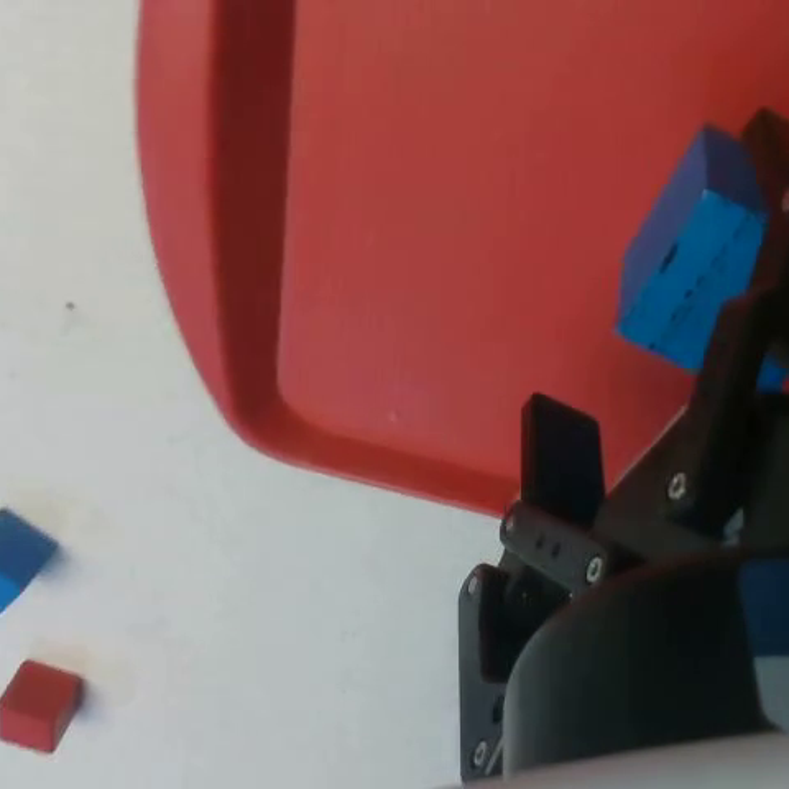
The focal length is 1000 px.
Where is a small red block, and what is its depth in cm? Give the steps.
Position in the image: (38, 705)
Edge pixels: (25, 746), (51, 668)
Size in the image = √((51 - 25)² + (746 - 668)²) = 82 px
Physical size ≈ 3.8 cm
Depth = focal length × physical size / size in the image = 1000 × 3.8 / 82 = 46.3 cm
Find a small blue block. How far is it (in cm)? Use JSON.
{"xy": [23, 549], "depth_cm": 43.1}
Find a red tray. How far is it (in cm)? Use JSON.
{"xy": [400, 189], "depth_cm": 31.9}
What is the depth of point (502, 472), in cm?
38.2
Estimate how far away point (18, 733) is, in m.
0.486
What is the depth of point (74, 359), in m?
0.382
